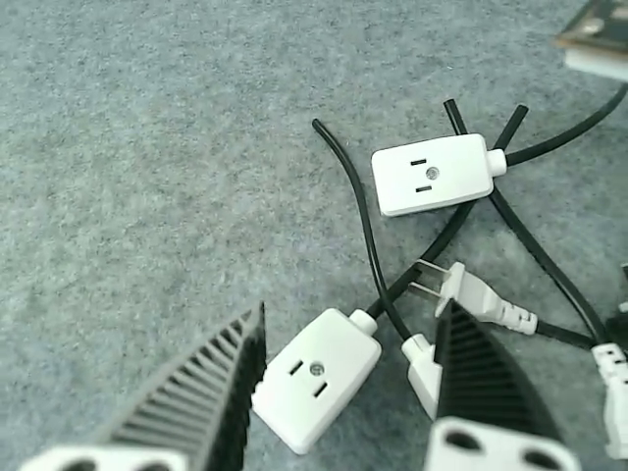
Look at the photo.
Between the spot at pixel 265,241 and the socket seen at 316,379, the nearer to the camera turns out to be the socket seen at 316,379.
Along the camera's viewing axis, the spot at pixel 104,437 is 7.7 cm out.
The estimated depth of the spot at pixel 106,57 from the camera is 28.6 cm.
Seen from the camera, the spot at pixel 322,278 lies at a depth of 20.3 cm.
